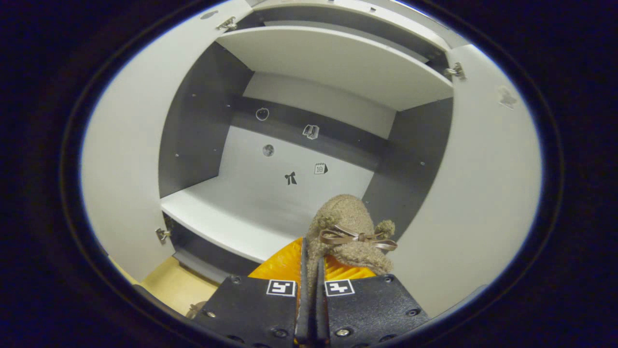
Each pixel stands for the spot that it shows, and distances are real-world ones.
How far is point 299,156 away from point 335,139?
0.122 metres

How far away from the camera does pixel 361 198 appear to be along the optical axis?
469 millimetres

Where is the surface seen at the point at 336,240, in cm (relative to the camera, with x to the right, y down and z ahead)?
(1.9, 5.3, 10.6)

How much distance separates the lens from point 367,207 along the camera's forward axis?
1.334 feet

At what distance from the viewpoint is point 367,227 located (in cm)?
13.6

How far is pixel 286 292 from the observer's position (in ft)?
0.173

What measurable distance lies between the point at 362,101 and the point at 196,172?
55.2cm

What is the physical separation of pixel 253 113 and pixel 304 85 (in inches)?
7.48

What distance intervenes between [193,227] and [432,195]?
0.417 meters

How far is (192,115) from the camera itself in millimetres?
250

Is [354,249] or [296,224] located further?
[296,224]

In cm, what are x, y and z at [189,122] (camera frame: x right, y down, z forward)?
(-27.7, -14.6, 25.0)

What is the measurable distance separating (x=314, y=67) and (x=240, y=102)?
27.8 centimetres

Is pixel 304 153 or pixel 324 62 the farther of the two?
pixel 304 153

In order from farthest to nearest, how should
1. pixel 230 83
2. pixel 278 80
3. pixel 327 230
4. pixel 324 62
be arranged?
pixel 278 80
pixel 230 83
pixel 324 62
pixel 327 230

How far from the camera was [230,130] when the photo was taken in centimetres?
44.4

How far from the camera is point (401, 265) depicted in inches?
6.41

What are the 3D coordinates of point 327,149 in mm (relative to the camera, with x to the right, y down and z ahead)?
(51, -96, 445)

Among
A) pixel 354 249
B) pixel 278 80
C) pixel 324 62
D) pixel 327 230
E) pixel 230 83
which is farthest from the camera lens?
pixel 278 80

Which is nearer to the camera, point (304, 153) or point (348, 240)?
point (348, 240)

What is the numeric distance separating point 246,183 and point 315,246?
430mm

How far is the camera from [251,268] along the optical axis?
356mm

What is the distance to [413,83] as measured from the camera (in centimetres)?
19.7
